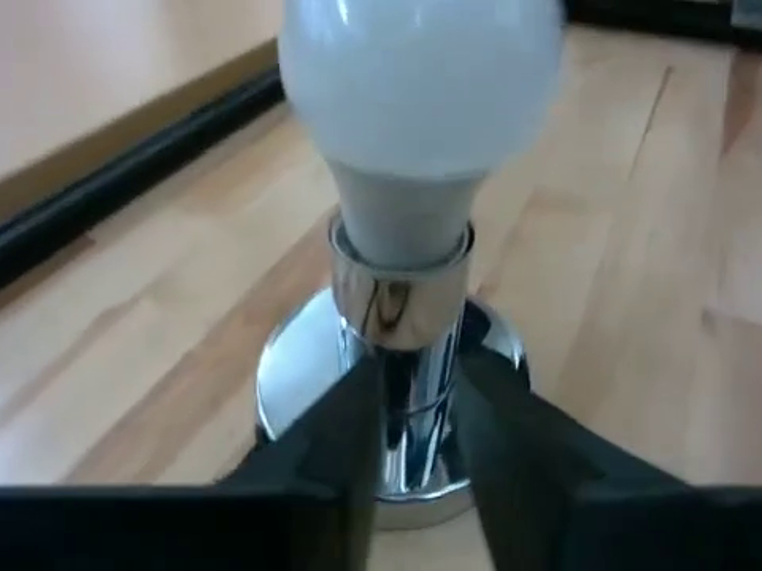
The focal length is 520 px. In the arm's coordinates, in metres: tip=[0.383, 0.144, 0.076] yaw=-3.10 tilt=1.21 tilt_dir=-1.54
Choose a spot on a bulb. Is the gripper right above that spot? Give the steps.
Bulb: pixel (419, 76)
Where the gripper would land: (405, 524)
Error right in the picture ≈ -0.002 m
Error up in the picture ≈ 0.017 m
Picture right, in the arm's axes = (cos(yaw), sin(yaw)) = (cos(-3.10), sin(-3.10)) = (-0.999, -0.042)
Picture up, in the arm's axes = (-sin(yaw), cos(yaw)) = (0.042, -0.999)
Move = error right × picture right + error up × picture up = -0.002 × (-0.999, -0.042) + 0.017 × (0.042, -0.999) = (0.003, -0.017) m
Goal = tip + move = (0.383, 0.144) + (0.003, -0.017) = (0.386, 0.127) m
Distance to move = √(0.003² + (-0.017)²) = 0.017 m
Lined up (within 0.02 m)? 0.017 < 0.02, so yes
